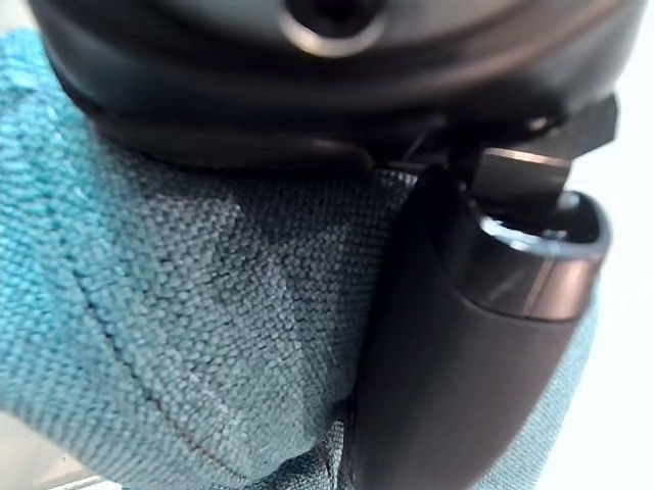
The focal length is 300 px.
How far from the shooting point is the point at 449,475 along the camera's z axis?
6.5 centimetres

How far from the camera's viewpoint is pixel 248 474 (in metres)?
0.069

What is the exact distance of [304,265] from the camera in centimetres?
6.1

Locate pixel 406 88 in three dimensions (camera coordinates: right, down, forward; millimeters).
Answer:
(9, -25, 44)

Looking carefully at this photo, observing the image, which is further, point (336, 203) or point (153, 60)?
point (336, 203)

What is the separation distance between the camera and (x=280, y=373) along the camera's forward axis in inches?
2.48

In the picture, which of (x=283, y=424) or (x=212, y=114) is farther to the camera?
(x=283, y=424)

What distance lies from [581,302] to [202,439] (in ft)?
0.248

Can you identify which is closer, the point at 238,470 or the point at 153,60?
the point at 153,60

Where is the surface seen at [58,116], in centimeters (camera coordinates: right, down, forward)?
(-4.9, -2.5, 5.1)

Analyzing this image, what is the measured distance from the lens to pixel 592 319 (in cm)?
8.2

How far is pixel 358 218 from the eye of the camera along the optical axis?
0.062 m

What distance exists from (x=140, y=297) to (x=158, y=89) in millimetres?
36

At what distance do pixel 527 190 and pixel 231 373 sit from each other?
0.064m

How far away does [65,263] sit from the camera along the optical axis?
0.176 feet

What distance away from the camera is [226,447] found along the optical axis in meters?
0.065

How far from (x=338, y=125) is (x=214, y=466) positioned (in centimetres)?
7.3

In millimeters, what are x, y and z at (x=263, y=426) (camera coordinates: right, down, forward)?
(-17, 36, 66)

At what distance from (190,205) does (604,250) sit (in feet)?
0.235

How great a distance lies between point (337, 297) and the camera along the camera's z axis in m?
0.063
